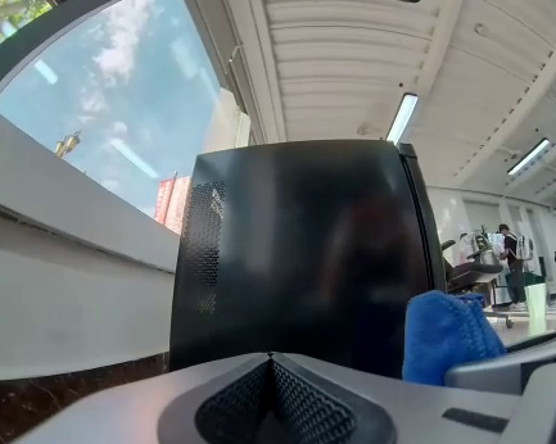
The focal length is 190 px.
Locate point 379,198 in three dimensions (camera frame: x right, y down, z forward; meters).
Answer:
(0.140, -0.036, 0.259)

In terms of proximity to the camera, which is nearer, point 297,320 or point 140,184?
point 297,320

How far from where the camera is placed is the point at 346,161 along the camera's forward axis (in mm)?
290

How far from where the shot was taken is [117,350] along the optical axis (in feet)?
0.77

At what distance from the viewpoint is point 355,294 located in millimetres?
213

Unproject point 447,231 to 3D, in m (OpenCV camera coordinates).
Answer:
(3.604, 0.056, 3.456)

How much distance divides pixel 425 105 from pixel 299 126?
6.432ft

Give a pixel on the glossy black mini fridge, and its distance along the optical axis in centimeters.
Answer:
(297, 257), 24.0 centimeters

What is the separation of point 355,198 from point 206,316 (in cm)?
25.7

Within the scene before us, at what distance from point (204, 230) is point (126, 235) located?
16.3cm

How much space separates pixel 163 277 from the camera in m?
0.41

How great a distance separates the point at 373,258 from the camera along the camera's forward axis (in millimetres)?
227

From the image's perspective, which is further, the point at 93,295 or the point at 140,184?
the point at 140,184

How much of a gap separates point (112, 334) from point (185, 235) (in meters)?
0.23

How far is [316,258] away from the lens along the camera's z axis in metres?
0.24

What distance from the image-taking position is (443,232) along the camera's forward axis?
3449 mm

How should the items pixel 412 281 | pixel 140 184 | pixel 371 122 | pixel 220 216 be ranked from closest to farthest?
pixel 412 281, pixel 220 216, pixel 140 184, pixel 371 122

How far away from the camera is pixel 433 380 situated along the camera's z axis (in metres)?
0.08
